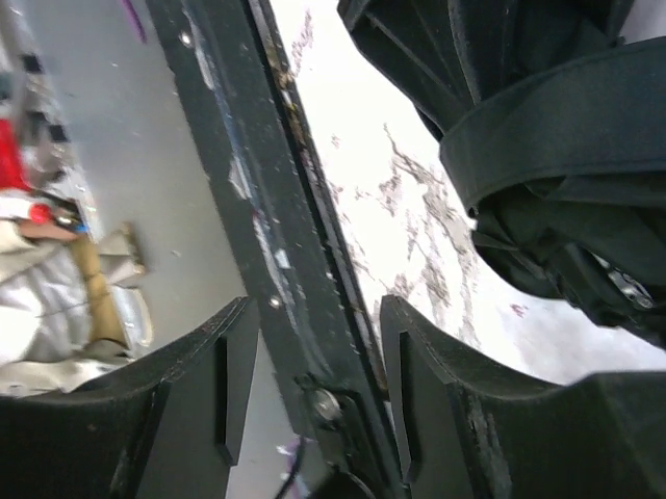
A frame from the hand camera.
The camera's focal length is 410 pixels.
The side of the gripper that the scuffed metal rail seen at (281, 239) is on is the left.
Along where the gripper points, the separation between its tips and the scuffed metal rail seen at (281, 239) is 15 cm.
